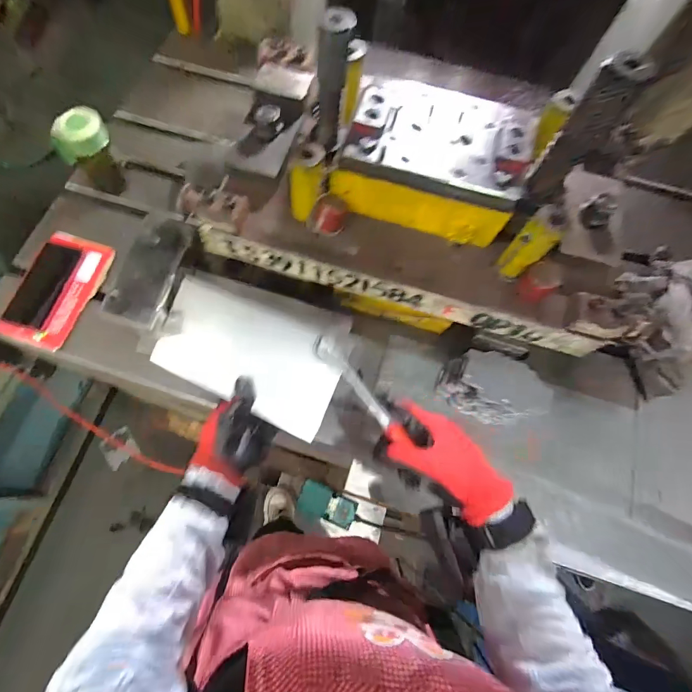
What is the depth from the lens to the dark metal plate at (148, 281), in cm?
49.8
